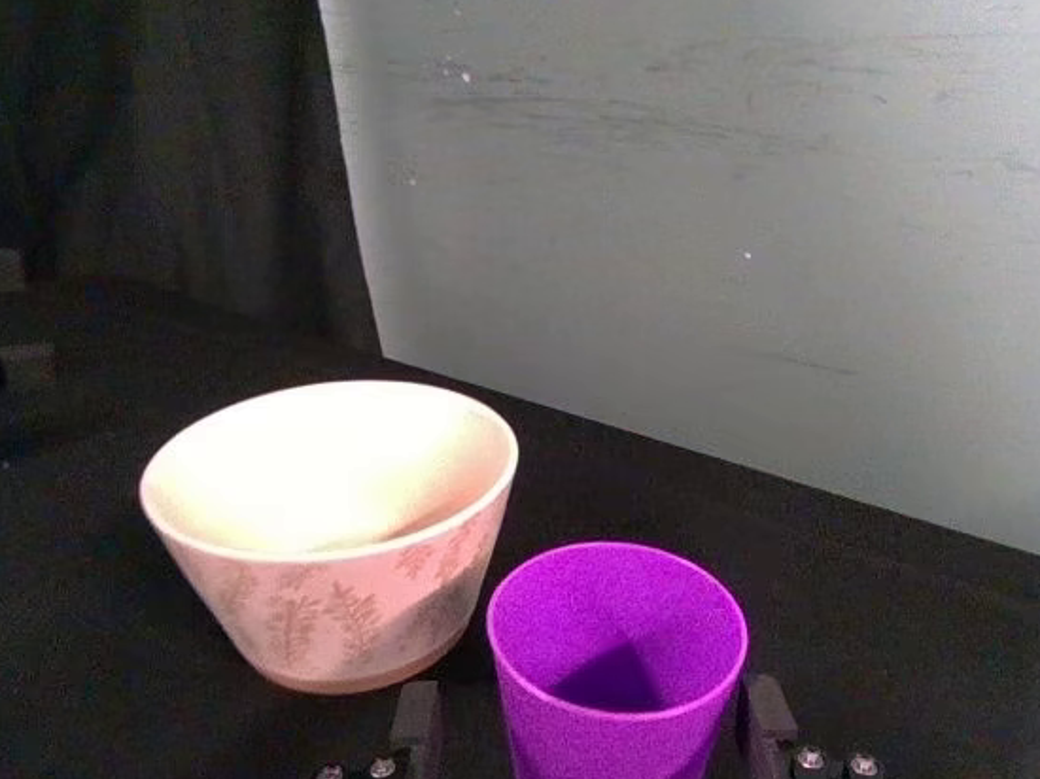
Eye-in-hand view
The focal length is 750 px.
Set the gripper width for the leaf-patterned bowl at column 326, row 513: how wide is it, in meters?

0.126

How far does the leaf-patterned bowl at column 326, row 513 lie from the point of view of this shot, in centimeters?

33.4

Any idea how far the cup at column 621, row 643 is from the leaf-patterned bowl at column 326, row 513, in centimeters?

16.4

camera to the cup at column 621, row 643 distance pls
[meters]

0.227

